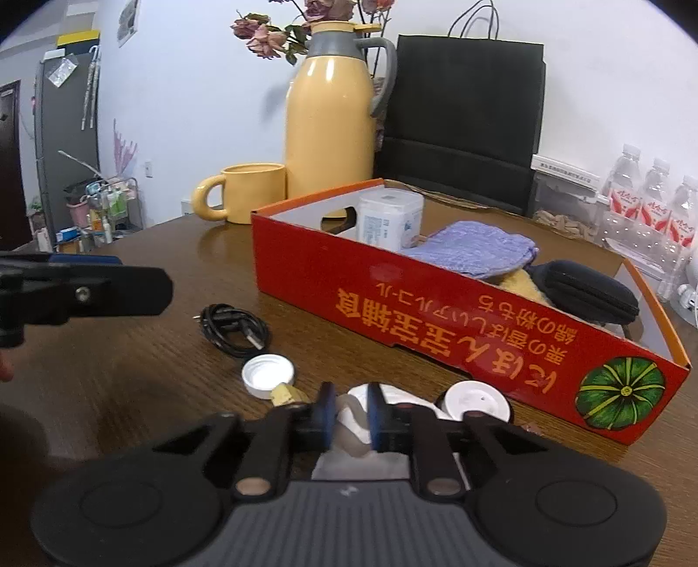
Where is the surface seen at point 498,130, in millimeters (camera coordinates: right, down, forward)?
(219, -272, 386)

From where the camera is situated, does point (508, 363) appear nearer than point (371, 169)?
Yes

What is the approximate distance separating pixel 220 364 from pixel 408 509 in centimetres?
17.9

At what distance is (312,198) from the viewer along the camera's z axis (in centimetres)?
29.6

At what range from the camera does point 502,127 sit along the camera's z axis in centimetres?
37.9

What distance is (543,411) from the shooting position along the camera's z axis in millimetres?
178

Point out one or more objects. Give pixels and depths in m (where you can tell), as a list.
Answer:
- small yellow block (288,393)
- black case (584,292): 0.159 m
- white tub (388,218): 0.246 m
- purple cloth (476,253): 0.213 m
- white round disc (476,401): 0.174 m
- white face mask (351,421)

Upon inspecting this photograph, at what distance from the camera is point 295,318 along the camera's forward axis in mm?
249

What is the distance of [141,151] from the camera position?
1.26 meters

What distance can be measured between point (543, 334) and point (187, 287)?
29.2 centimetres

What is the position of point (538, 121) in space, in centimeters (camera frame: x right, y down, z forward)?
(27.6, -28.3, 35.2)

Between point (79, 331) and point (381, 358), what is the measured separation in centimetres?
26.0

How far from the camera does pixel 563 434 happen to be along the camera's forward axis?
0.16 m

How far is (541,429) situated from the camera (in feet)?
0.54

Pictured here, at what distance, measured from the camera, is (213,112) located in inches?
34.06

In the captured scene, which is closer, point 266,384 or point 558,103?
point 266,384

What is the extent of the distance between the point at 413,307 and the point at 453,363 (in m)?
0.04

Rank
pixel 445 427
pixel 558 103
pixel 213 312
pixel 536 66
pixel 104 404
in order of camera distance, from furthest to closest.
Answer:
pixel 558 103
pixel 536 66
pixel 213 312
pixel 104 404
pixel 445 427
